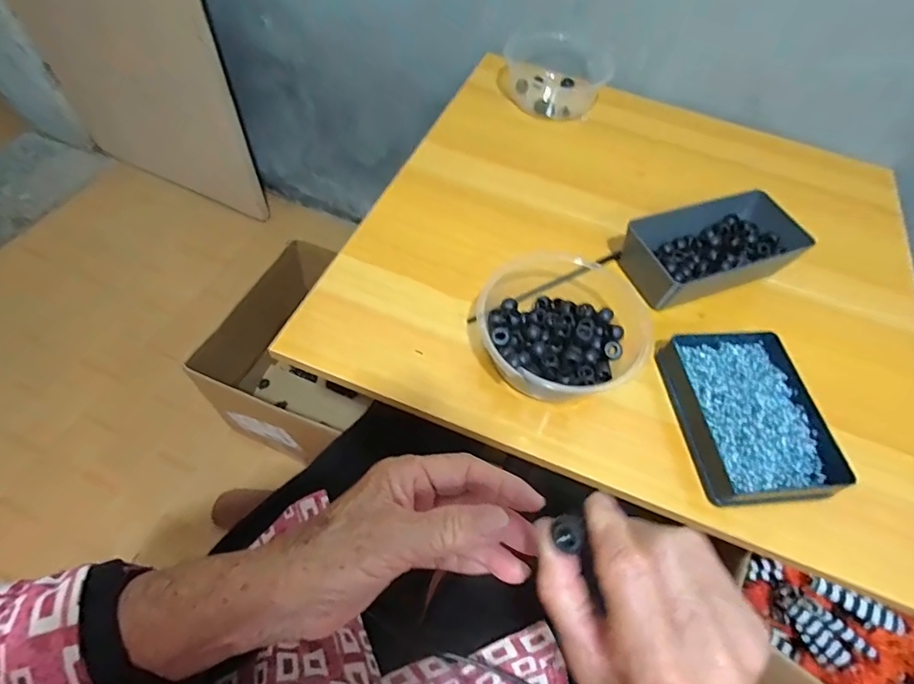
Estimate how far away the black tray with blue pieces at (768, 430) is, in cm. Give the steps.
Endpoints: (722, 333), (786, 500)
Actual span ≈ 15.6 cm
Apparent span = √((786 − 722)² + (500 − 333)²) = 179 px
Focal length ≈ 480 px
Depth = focal length × actual span ÷ apparent span = 480 × 15.6 ÷ 179 = 41.8 cm
